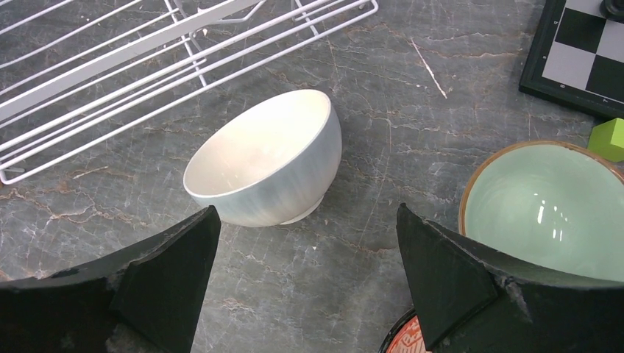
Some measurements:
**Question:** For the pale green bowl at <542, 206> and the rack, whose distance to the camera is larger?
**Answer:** The pale green bowl is further.

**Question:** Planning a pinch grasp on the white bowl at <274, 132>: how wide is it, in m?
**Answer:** Something like 0.100 metres.

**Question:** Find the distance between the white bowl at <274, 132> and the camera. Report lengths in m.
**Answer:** Its depth is about 0.245 metres.

